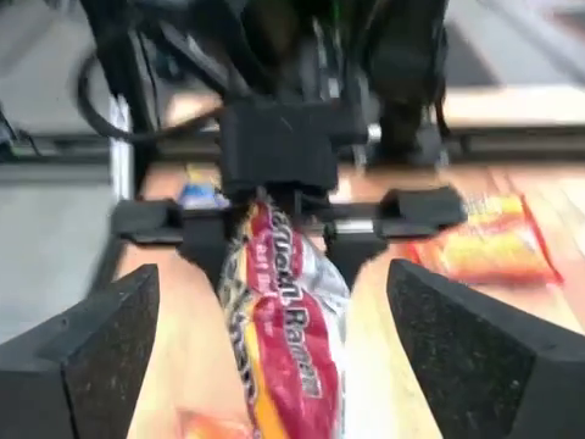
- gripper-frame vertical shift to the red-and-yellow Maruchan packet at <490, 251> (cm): 11.5 down
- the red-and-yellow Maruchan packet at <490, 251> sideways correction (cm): 24.9 to the right
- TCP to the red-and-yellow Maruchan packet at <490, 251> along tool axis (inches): 10.6
